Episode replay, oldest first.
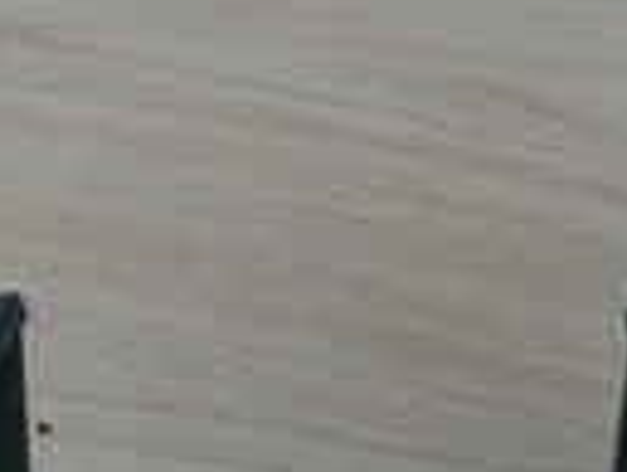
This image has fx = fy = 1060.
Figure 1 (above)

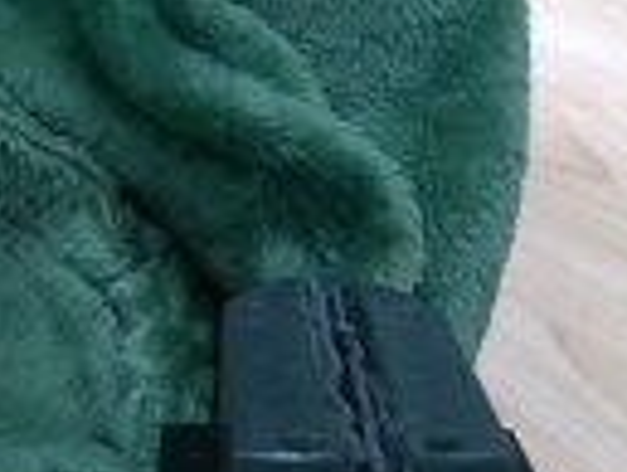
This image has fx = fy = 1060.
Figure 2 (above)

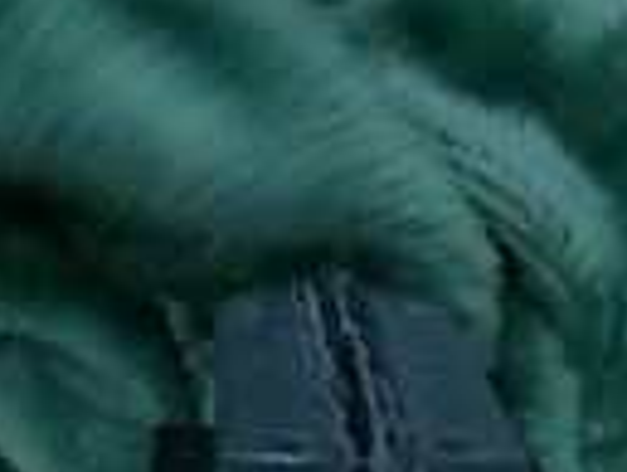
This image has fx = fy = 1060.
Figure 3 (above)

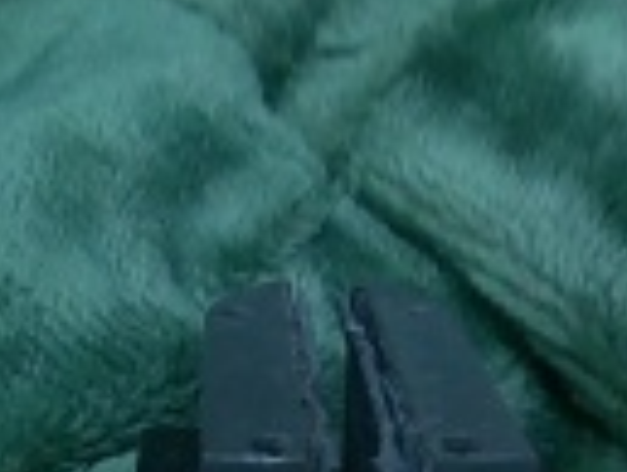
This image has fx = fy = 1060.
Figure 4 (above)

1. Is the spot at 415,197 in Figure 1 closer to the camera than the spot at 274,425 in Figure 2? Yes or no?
no
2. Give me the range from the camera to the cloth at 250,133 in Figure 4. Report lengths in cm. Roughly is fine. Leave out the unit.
13
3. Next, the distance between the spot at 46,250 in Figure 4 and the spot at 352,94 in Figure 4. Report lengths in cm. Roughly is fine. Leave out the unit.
4
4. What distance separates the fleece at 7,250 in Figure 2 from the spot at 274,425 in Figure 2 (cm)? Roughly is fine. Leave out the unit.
6
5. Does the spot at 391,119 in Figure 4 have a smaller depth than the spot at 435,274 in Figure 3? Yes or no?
no
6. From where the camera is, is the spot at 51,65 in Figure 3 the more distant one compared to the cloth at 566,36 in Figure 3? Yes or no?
no
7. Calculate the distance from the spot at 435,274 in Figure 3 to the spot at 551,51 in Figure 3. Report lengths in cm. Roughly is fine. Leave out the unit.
4
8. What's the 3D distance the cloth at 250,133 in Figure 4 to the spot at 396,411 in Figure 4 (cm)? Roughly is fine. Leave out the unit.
6
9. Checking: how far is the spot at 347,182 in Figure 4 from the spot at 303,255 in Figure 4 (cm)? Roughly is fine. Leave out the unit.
1
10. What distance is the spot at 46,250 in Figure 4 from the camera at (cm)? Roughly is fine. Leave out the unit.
11
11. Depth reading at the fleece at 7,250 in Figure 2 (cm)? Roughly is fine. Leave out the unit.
13
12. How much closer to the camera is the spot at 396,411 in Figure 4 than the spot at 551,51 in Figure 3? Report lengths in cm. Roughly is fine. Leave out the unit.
5
